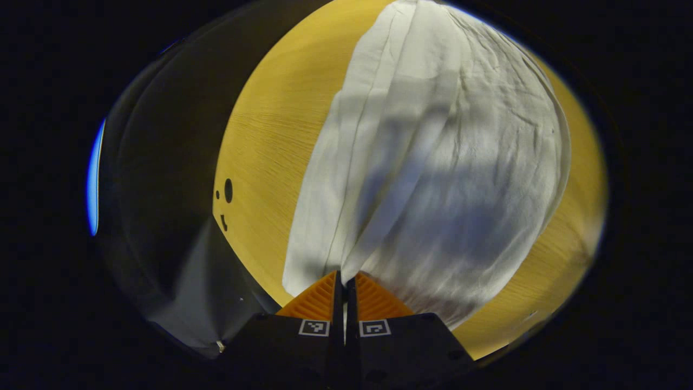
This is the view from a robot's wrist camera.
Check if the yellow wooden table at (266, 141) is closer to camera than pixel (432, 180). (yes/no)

no

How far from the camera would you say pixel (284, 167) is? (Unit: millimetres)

199 mm

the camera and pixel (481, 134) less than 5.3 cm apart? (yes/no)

no

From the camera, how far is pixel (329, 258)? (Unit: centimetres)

15.7 cm

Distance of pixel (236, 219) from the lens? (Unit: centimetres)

30.9 cm

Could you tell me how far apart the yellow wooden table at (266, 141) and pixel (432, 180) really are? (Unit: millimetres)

231 mm

